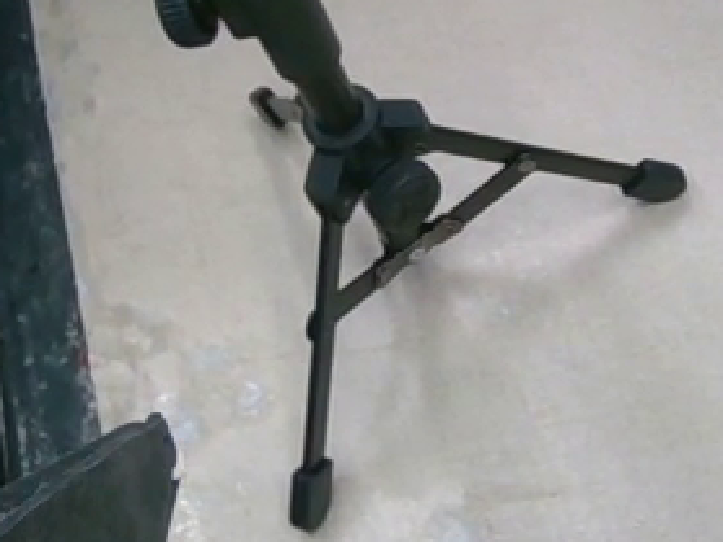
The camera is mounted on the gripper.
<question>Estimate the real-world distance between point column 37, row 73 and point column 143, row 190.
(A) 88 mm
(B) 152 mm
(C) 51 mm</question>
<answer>(A) 88 mm</answer>
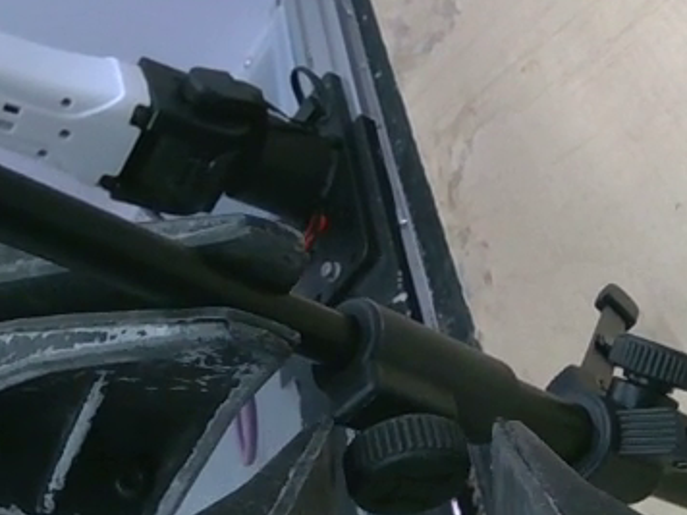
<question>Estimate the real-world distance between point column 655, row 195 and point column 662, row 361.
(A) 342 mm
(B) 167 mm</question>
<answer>(B) 167 mm</answer>
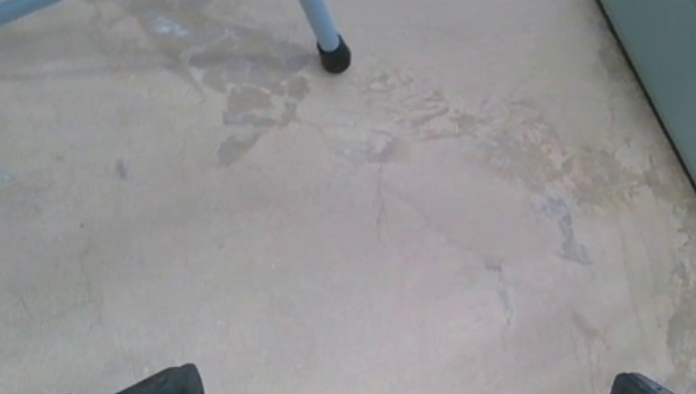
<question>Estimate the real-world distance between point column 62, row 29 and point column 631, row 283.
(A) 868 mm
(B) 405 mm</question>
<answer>(B) 405 mm</answer>
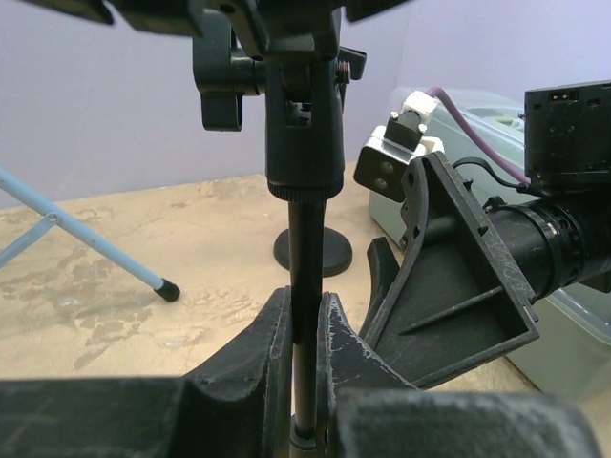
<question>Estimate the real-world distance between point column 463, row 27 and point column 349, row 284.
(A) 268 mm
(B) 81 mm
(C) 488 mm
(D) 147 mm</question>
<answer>(C) 488 mm</answer>
